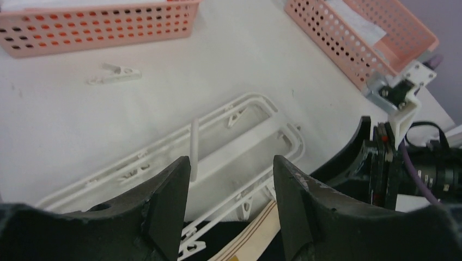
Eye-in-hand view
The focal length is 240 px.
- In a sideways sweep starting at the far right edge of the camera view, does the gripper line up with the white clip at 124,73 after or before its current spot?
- after
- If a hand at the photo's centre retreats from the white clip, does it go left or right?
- right
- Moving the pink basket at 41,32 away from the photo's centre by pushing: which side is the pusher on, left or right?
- right
